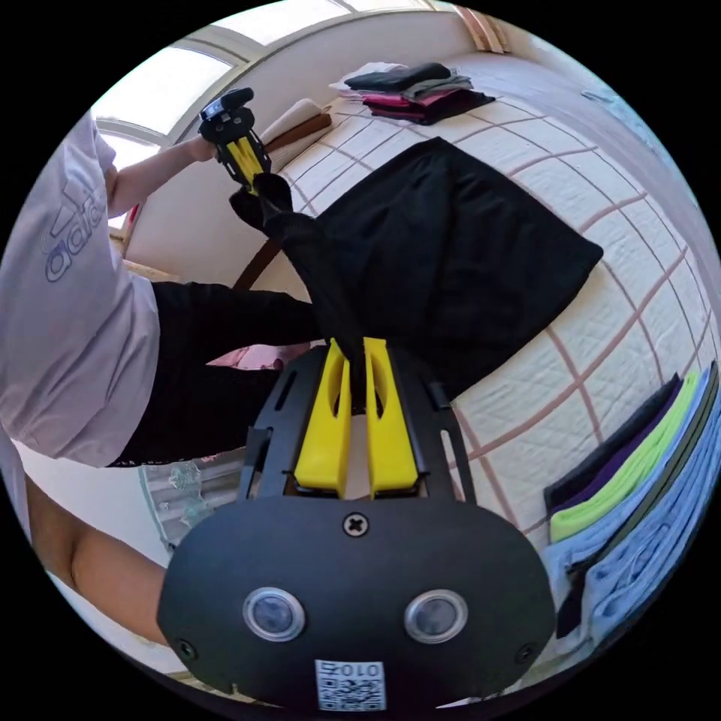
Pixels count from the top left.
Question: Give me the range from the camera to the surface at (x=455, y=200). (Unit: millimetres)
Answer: The surface at (x=455, y=200) sits about 270mm away.

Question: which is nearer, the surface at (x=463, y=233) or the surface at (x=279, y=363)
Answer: That's the surface at (x=463, y=233).

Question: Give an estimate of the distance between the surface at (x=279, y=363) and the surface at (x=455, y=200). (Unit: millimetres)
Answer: That's roughly 724mm.

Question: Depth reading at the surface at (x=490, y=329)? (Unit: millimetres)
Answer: Roughly 252mm from the viewpoint.

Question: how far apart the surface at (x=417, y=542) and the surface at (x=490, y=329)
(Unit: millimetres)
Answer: Around 282mm, point to point.

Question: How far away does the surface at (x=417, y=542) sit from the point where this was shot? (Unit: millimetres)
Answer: 41mm.

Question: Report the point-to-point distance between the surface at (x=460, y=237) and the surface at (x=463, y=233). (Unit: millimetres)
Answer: The distance is about 10mm.

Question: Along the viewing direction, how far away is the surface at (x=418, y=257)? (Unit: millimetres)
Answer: Somewhere near 292mm.

